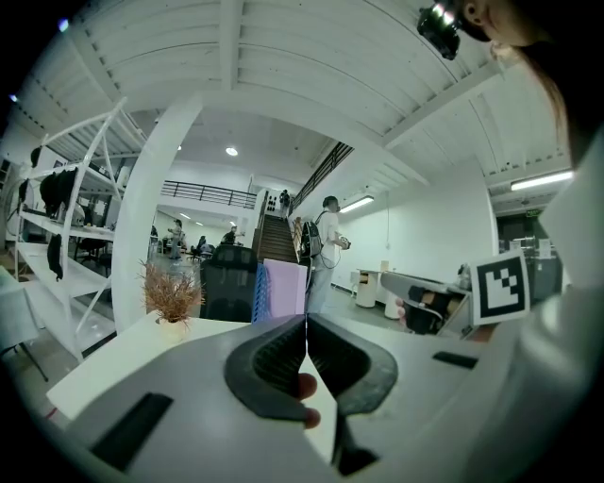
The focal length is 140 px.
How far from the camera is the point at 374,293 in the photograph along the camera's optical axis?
8.612 feet

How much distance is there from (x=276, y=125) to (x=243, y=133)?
1.57m

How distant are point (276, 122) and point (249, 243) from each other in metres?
4.89

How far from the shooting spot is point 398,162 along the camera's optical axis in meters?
1.75

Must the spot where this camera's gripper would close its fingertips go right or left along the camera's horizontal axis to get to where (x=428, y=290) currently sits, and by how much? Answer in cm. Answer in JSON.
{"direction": "right", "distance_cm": 14.2}

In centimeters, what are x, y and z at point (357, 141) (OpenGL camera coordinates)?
(68.4, 133.5, -155.0)

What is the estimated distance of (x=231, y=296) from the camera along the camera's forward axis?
0.97m

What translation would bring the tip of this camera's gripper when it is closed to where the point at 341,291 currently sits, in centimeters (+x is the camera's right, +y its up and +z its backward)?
(108.3, -135.3, -393.0)

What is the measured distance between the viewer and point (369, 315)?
2.17 meters

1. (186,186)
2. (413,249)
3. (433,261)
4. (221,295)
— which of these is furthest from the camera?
(186,186)

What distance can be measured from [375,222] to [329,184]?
4.725ft

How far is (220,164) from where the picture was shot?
20.320ft

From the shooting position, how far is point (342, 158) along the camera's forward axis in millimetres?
2918

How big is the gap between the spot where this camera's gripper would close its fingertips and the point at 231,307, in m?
1.09

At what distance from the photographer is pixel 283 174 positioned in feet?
22.52

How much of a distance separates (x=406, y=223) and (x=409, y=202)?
430 millimetres

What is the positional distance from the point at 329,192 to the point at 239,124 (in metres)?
4.86

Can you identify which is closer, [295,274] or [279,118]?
[295,274]

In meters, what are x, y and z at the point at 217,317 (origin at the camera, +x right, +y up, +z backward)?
(-0.639, -0.544, -0.886)

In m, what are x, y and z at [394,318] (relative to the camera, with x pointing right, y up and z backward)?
(1.503, -1.242, -1.975)

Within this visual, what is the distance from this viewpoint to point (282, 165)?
675.6 centimetres

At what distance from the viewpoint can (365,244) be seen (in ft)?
11.48

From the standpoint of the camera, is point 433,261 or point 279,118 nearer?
point 279,118

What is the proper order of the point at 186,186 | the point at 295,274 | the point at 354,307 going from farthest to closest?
1. the point at 186,186
2. the point at 354,307
3. the point at 295,274

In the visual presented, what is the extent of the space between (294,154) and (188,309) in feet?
24.49

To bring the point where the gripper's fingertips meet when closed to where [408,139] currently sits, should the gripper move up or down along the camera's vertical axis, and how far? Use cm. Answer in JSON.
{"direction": "up", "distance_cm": 153.9}
